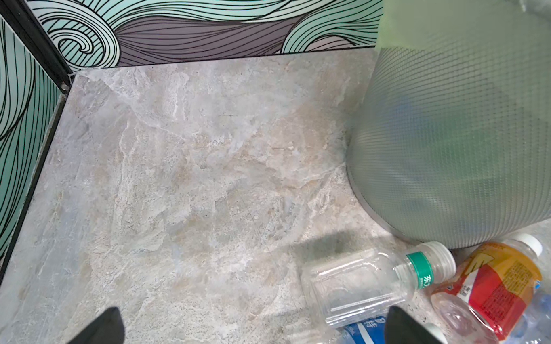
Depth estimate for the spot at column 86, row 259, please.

32.9 cm

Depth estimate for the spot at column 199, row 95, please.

46.2 cm

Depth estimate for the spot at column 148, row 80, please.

47.6 cm

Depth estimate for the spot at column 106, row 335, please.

7.9 cm

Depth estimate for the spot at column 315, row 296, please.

31.2 cm

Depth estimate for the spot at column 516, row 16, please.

15.6 cm

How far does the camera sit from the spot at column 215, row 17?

47.2 cm

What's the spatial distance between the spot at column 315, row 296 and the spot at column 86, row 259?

28.3 cm

